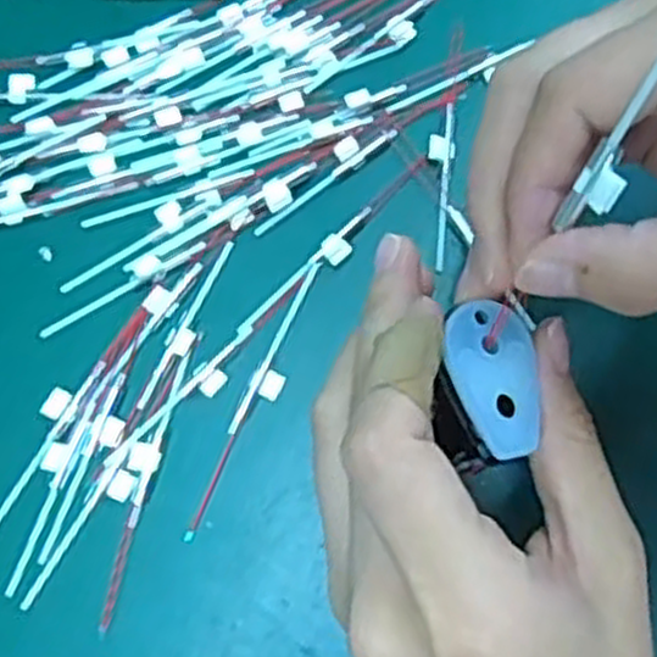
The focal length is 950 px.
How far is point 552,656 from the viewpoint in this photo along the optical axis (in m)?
0.199

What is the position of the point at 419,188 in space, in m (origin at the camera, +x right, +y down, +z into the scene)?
(0.032, -0.049, 0.328)

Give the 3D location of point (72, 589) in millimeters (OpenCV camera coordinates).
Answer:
(-76, 77, 324)

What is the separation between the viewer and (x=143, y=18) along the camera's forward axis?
346mm

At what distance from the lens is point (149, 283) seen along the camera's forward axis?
0.330 m

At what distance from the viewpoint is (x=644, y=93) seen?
0.188m

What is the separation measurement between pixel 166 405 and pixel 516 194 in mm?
161

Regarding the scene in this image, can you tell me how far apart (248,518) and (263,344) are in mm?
54

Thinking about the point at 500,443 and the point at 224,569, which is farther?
the point at 224,569

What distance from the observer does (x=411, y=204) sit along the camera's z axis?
0.328m

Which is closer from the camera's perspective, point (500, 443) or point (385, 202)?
point (500, 443)

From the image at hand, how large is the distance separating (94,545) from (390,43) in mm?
191

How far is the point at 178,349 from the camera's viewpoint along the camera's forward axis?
12.91 inches

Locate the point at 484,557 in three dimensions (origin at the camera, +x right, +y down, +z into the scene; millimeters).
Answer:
(31, 44, 196)

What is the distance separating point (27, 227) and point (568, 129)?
20.9 cm

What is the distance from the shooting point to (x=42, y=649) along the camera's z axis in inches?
12.80

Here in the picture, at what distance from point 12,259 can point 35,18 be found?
0.291 feet

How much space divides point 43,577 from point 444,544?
174 millimetres

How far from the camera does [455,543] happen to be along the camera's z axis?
0.639ft

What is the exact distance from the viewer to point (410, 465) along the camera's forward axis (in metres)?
0.197

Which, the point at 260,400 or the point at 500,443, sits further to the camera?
the point at 260,400
